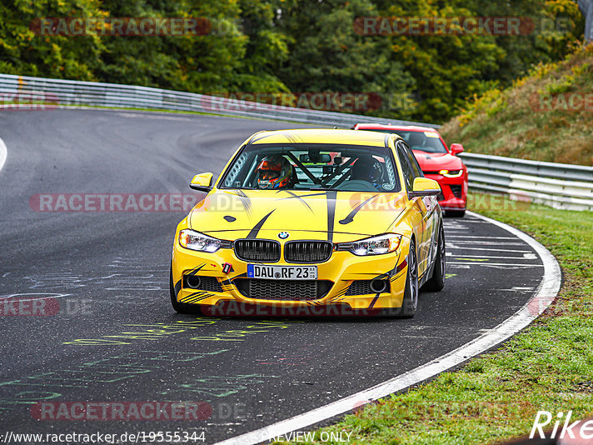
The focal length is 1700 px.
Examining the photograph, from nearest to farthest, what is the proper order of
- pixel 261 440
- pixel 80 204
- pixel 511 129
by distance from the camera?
1. pixel 261 440
2. pixel 80 204
3. pixel 511 129

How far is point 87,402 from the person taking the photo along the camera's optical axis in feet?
30.9

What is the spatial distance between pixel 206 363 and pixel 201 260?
275cm

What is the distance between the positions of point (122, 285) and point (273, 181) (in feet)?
6.94

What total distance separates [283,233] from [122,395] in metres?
4.23

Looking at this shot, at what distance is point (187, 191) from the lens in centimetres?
3473

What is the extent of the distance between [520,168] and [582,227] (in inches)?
502

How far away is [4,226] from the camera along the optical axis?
24.4 meters

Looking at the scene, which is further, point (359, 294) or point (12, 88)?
point (12, 88)

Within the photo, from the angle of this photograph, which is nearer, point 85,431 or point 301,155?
point 85,431

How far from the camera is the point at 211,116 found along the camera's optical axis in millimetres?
79275

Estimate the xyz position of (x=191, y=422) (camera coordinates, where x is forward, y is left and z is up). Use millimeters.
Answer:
(8855, 549, -1039)

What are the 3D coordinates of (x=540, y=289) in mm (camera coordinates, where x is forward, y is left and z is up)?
(17407, -2506, -687)

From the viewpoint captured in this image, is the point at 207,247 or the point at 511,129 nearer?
the point at 207,247

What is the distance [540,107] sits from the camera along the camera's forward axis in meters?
60.7

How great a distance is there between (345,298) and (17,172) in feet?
72.4

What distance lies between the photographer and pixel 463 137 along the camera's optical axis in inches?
2545

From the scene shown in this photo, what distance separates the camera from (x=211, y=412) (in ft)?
30.0

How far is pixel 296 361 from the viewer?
449 inches

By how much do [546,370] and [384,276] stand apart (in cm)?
292

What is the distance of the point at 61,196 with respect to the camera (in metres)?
30.8

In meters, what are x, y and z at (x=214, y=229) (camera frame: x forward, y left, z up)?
(14.12, 0.68, -0.06)

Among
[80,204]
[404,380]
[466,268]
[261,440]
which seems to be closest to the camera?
[261,440]
